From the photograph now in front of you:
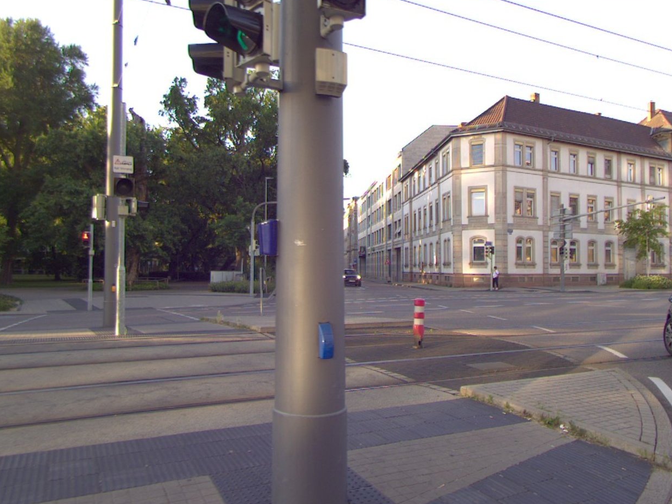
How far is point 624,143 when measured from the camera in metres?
50.2

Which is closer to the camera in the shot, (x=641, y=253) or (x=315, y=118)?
(x=315, y=118)

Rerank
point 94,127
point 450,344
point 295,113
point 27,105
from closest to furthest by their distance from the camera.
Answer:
point 295,113, point 450,344, point 94,127, point 27,105

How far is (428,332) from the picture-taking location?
10863 millimetres

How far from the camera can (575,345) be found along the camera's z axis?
9103mm

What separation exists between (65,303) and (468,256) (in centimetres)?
3045

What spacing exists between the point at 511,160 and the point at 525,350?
3702cm

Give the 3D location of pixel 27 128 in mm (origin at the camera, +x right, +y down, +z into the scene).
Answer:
(-23628, -9143, 41012)

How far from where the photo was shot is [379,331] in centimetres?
1104

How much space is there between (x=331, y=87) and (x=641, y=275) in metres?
47.7

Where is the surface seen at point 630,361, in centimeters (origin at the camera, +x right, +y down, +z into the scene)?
(426, 151, 779)

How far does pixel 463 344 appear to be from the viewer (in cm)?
919

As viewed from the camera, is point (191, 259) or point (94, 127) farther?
point (191, 259)

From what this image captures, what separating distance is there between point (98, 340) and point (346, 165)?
39.9 metres

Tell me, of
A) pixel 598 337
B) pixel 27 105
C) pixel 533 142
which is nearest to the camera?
pixel 598 337

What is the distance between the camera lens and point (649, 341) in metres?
9.84

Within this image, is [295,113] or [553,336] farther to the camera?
[553,336]

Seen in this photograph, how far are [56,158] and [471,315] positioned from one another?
42384 millimetres

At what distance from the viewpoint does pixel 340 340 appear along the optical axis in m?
9.81

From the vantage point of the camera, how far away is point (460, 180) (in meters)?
43.8

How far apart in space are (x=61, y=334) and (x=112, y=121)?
5.77 meters

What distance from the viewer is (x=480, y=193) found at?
43.2 m

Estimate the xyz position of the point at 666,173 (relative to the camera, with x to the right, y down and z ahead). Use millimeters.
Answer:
(33159, -7574, 53860)
